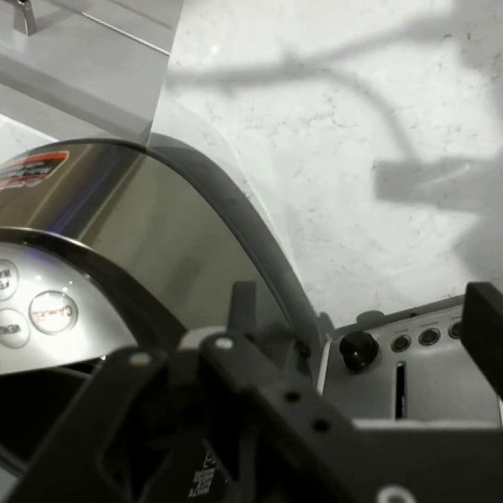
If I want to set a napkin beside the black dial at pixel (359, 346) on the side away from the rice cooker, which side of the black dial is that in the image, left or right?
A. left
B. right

B. right

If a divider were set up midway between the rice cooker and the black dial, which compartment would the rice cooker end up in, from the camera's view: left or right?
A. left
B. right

A. left

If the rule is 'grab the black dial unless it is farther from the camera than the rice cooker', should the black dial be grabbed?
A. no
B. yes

A. no

